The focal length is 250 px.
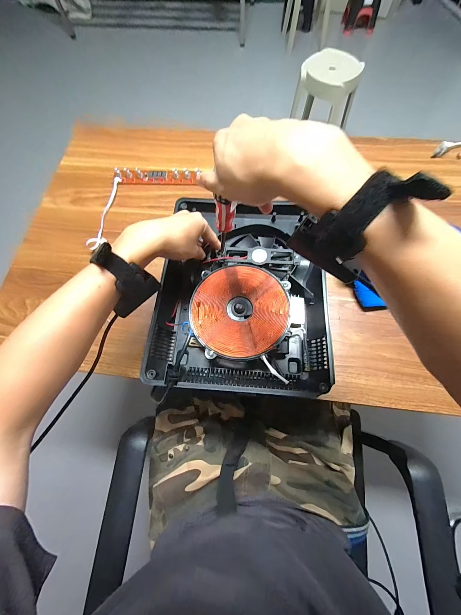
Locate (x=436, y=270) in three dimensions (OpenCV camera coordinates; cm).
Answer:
(12.5, -2.3, 15.2)

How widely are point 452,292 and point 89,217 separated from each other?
61.2 cm

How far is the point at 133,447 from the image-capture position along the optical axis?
452 mm

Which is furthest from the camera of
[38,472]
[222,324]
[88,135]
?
[88,135]

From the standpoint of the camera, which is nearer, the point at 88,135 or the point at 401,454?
the point at 401,454

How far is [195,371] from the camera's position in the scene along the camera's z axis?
1.275 feet

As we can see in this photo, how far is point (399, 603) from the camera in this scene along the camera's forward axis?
17.26 inches

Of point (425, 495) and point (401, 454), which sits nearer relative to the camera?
point (425, 495)

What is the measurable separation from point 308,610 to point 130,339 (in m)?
0.403

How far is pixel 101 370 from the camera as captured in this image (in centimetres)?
42.0

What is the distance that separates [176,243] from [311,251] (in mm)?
175

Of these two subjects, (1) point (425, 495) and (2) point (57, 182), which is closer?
(1) point (425, 495)

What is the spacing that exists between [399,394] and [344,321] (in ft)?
0.445

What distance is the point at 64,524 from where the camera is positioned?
508 millimetres

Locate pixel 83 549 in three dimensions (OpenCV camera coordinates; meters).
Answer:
(-0.304, 0.501, 0.520)

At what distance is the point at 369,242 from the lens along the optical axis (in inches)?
6.55

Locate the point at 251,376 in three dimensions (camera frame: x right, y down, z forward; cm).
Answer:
(3.3, 10.7, 39.2)

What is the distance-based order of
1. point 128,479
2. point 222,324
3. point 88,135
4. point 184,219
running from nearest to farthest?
1. point 184,219
2. point 222,324
3. point 128,479
4. point 88,135

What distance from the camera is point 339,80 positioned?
117.3 cm

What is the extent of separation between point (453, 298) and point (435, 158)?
0.634 metres

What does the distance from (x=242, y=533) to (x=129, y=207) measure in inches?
24.27

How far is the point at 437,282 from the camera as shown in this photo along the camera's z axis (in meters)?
0.153

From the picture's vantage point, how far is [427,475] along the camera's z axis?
40.4cm
